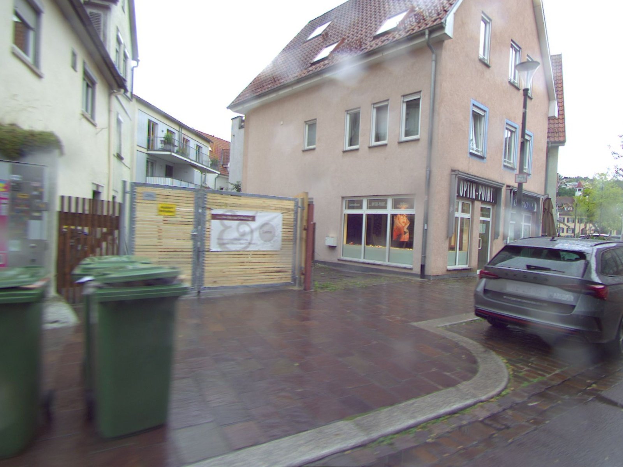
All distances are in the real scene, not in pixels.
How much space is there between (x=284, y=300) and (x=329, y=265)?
5036mm

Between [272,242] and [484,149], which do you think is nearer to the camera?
[272,242]

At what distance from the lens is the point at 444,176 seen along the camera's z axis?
10645 millimetres

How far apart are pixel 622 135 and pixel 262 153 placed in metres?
14.3

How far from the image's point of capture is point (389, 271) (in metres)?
11.2

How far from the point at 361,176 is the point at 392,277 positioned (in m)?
3.52

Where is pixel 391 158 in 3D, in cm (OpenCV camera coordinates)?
(236, -212, 1127)

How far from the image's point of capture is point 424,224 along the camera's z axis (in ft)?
33.9

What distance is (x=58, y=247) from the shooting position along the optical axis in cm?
557

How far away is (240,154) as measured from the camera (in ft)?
66.6

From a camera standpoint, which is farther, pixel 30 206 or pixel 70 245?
pixel 70 245

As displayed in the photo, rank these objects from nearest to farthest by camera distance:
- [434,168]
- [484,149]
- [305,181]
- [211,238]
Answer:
[211,238] < [434,168] < [484,149] < [305,181]

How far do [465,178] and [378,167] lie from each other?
105 inches

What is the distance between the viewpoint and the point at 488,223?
12831 mm

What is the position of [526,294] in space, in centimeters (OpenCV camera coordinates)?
(277, 76, 483)

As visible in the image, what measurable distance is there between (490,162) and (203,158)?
105ft

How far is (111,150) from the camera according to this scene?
13658 mm

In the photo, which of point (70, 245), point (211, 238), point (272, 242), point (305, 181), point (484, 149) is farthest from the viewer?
point (305, 181)

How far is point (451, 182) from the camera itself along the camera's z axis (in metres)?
10.7

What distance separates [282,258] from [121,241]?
3037 millimetres

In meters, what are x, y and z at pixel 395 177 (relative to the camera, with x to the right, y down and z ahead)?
(2.46, -1.57, 11.14)

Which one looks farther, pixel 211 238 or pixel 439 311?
pixel 439 311

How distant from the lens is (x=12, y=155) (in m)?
4.87
